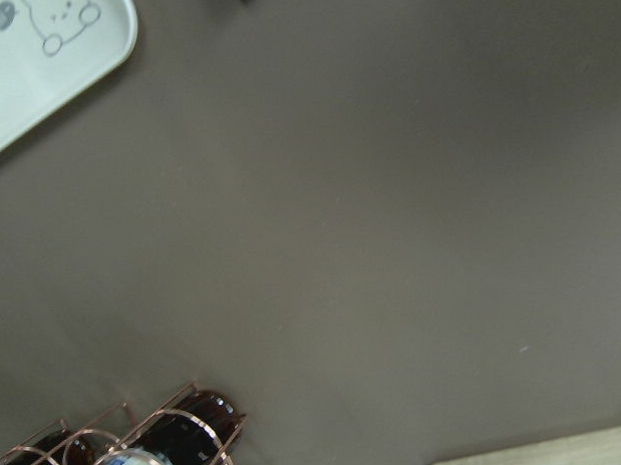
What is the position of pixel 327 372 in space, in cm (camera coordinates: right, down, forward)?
(1.4, 11.8, 39.2)

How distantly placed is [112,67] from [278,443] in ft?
1.145

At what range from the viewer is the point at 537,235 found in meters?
0.318

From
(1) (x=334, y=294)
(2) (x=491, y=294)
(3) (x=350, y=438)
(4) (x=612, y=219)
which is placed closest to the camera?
(4) (x=612, y=219)

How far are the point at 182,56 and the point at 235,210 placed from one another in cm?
11.8

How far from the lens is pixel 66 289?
0.425m

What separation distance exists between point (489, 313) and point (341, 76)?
0.663 feet

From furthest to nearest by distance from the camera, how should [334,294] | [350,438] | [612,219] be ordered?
[350,438] → [334,294] → [612,219]

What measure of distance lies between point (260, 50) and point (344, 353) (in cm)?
24.2

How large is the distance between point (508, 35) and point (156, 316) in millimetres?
349

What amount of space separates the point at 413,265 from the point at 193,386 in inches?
9.28

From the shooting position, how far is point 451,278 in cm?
34.2

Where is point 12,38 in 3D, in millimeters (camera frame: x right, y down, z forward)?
(-230, -150, 358)

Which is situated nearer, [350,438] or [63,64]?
[63,64]

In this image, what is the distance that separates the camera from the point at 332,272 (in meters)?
0.361

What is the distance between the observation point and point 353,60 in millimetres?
309

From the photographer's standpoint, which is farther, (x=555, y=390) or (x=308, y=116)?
(x=555, y=390)

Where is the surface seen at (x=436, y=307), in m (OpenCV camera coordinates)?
(0.096, 0.057, 0.352)

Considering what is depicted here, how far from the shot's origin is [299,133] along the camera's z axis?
1.091ft

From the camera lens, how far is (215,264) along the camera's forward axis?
0.383m

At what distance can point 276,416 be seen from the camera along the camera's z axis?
16.50 inches

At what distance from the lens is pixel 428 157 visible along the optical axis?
1.044 feet

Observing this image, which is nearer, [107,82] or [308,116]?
[308,116]
